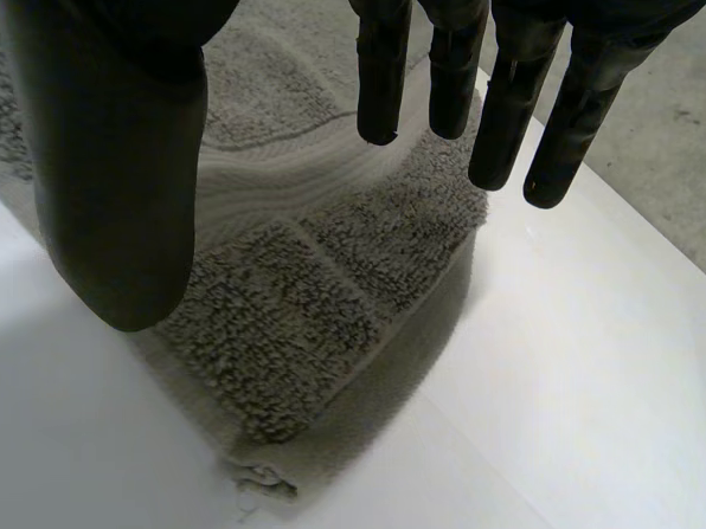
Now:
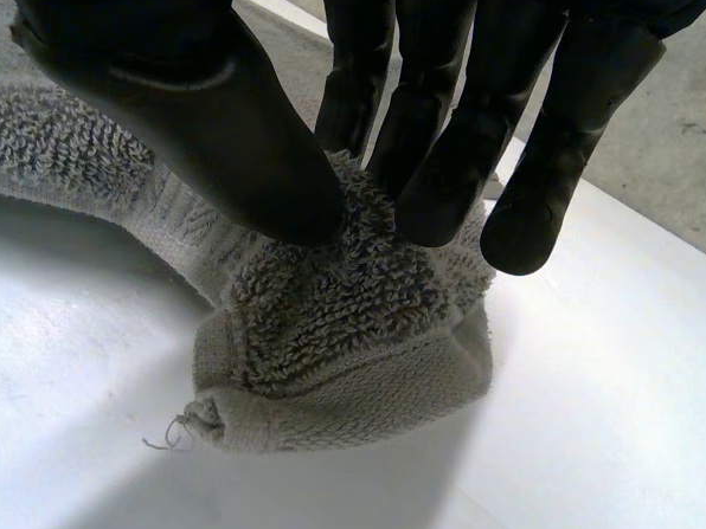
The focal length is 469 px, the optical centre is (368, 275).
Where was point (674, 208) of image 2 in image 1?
[651, 194]
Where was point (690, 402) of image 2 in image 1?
[638, 364]
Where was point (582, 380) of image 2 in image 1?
[545, 326]
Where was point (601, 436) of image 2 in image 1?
[555, 378]
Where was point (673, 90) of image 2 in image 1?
[674, 74]
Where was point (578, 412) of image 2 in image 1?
[538, 354]
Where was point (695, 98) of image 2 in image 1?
[694, 86]
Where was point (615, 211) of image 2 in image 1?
[596, 186]
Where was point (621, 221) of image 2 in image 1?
[600, 197]
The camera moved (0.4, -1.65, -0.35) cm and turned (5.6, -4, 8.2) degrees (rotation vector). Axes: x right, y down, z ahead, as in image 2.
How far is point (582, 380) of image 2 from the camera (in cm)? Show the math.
Match in image 1: (545, 326)
Lens distortion: small
With the camera's turn undone = (545, 326) rotated by (-5.6, 4, -8.2) degrees = (595, 346)
Parallax in y = 346 − 380 = -34 px
Pixels from centre = 346 − 275 = 71 px
Depth = (focal length × move down − pixels from centre × move ahead) ÷ parallax = (469 × (-1.65) − 71 × (-0.35)) ÷ (-34) = (-773.85 − (-24.85)) ÷ (-34) = -749 ÷ (-34) = 22.0 cm
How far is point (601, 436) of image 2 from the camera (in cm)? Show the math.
Match in image 1: (555, 378)
Lens distortion: small
With the camera's turn undone = (555, 378) rotated by (-5.6, 4, -8.2) degrees = (616, 399)
Parallax in y = 399 − 436 = -37 px
Pixels from centre = 399 − 275 = 124 px
Depth = (focal length × move down − pixels from centre × move ahead) ÷ parallax = (469 × (-1.65) − 124 × (-0.35)) ÷ (-37) = (-773.85 − (-43.4)) ÷ (-37) = -730.45 ÷ (-37) = 19.7 cm
